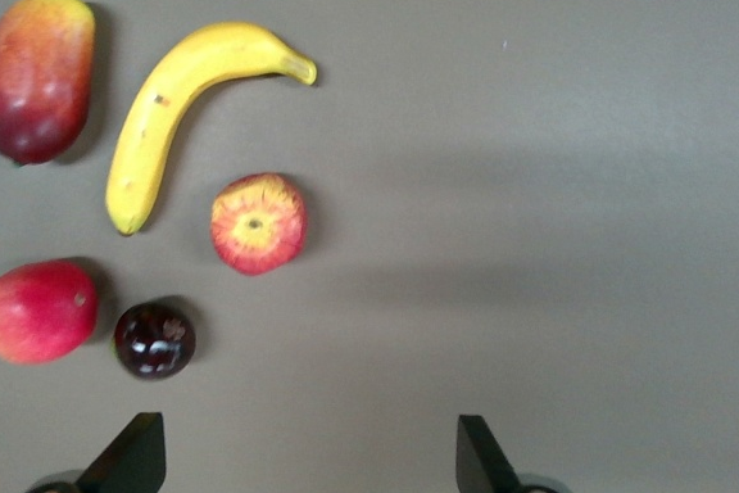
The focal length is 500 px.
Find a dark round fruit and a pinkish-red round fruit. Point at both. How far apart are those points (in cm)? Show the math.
Dark round fruit: at (154, 340), depth ≈ 36.7 cm
Pinkish-red round fruit: at (36, 312), depth ≈ 34.5 cm
Offset across the image ≈ 7.8 cm
Depth offset = 36.7 − 34.5 = 2.2 cm
Straight-line distance = √(offset across the image² + depth offset²) = √(7.8² + 2.2²) = 8.1 cm
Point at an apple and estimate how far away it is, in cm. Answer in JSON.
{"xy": [257, 221], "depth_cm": 33.7}
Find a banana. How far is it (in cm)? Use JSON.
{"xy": [164, 105], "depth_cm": 34.5}
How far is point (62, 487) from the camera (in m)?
0.108
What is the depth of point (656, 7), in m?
0.371
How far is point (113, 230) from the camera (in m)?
0.400
